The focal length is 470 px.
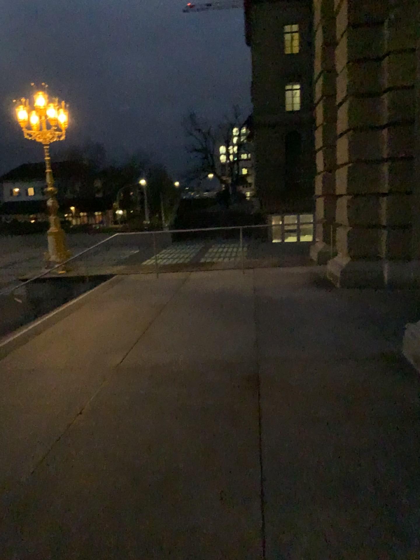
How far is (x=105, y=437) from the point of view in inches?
122

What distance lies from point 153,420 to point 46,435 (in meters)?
0.73

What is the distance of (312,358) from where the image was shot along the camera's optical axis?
4332 millimetres

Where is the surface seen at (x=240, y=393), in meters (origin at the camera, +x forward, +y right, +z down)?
(3.69, 0.25, 0.95)

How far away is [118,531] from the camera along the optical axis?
7.32 feet

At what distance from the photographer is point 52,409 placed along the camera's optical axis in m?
3.58

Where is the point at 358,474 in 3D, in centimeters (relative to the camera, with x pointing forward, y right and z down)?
(256, 82, 110)

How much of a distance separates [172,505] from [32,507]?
0.74 meters

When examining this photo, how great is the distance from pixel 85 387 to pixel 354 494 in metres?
2.38

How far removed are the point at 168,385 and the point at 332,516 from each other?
75.8 inches

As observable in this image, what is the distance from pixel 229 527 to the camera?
2225 mm

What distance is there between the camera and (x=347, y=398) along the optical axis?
11.5ft

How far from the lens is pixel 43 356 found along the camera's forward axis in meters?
4.82

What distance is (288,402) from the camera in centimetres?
348

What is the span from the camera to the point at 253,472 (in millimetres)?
2639

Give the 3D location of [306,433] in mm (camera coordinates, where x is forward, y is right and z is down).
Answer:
(3021, 629, 1031)
